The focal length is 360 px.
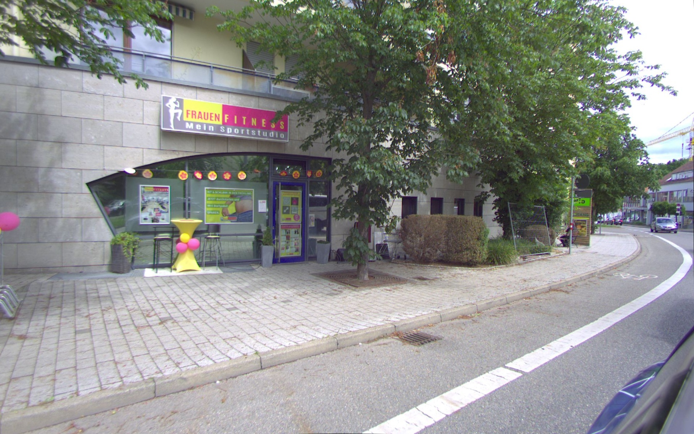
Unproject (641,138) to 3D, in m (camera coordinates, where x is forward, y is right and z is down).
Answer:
(28.52, 23.79, -5.68)

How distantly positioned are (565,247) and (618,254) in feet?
8.44

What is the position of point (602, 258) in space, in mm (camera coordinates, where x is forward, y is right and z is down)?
(13168, 9544, 1600)

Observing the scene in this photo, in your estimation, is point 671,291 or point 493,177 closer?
point 671,291

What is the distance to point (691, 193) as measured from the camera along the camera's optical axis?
190ft

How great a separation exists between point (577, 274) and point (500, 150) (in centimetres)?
377

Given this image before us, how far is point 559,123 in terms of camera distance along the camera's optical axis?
42.0ft

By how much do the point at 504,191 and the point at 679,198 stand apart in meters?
74.1

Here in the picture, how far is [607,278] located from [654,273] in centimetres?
193

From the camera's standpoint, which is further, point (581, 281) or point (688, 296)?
point (581, 281)

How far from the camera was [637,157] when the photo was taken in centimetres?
2716

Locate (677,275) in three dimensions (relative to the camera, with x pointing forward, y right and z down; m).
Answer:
(9.61, 8.97, 1.61)

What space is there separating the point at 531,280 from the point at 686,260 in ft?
29.4

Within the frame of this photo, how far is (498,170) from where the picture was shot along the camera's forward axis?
12.9 metres

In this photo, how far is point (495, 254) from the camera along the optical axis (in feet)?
36.9

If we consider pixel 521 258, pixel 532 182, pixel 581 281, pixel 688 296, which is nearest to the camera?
pixel 688 296

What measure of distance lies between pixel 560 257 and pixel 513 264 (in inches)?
123

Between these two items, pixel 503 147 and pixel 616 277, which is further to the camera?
pixel 503 147

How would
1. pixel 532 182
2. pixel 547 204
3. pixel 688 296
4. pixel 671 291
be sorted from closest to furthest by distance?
pixel 688 296 → pixel 671 291 → pixel 532 182 → pixel 547 204

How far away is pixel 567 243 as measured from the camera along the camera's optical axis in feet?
61.2

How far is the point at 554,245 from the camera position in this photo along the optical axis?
17.7 m

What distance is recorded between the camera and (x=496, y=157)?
42.5ft

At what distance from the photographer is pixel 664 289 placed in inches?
299
